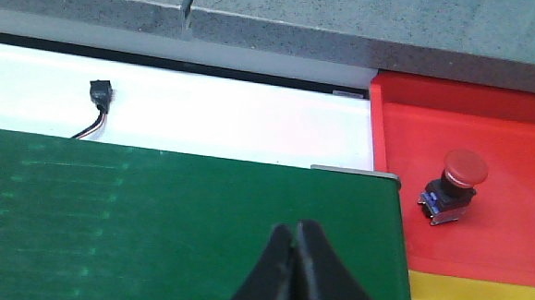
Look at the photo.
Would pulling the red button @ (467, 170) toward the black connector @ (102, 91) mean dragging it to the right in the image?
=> no
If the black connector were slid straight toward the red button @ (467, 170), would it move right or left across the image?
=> right
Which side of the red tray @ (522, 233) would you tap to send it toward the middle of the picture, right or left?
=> right
